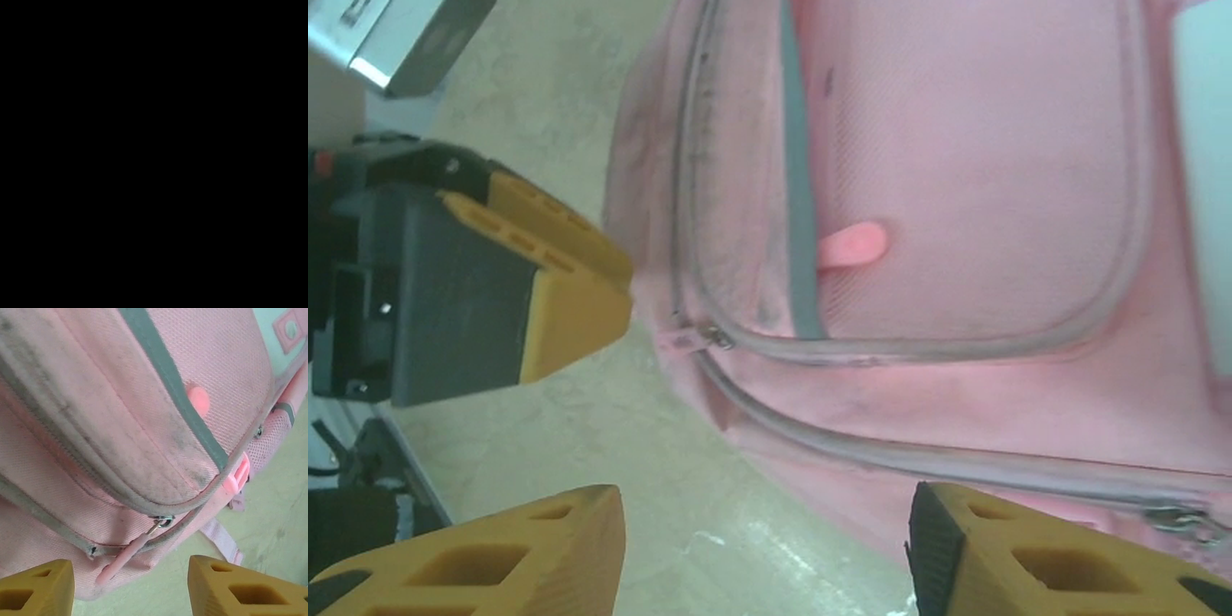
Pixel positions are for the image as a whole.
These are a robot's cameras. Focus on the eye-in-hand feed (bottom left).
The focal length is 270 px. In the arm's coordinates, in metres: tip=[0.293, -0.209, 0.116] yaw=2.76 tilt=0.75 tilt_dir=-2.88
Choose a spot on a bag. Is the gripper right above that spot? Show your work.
Bag: at (81, 411)
Spot straight below the gripper: (94, 549)
Offset right in the image ≈ -0.016 m
Offset up in the image ≈ 0.053 m
Image right, in the arm's axes = (cos(yaw), sin(yaw)) = (cos(2.76), sin(2.76)) = (-0.928, 0.372)
Image up, in the arm's axes = (-sin(yaw), cos(yaw)) = (-0.372, -0.928)
Move = offset right × image right + offset up × image up = -0.016 × (-0.928, 0.372) + 0.053 × (-0.372, -0.928) = (-0.005, -0.055) m
Target = tip + move = (0.293, -0.209) + (-0.005, -0.055) = (0.288, -0.264) m
Distance to move = √((-0.005)² + (-0.055)²) = 0.055 m
Lined up (within 0.02 m)? 0.055 ≥ 0.02, so no
